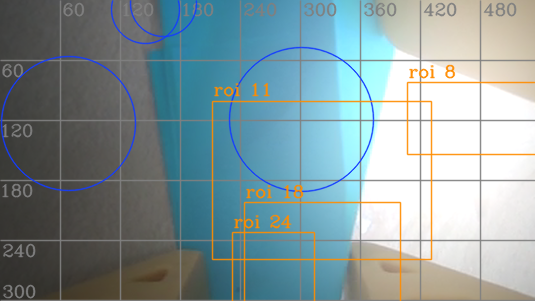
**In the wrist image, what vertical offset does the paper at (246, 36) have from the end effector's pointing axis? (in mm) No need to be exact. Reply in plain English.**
The up/down offset of the paper at (246, 36) from the tool axis, in the gripper's frame, is 40 mm up.

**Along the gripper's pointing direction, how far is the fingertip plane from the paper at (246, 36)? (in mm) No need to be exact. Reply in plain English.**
The along-axis distance from the fingertips to the paper at (246, 36) works out to 14 mm.

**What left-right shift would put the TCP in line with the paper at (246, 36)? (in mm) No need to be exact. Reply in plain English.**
Measured sideways from the fingers, the position of the paper at (246, 36) is 4 mm left.

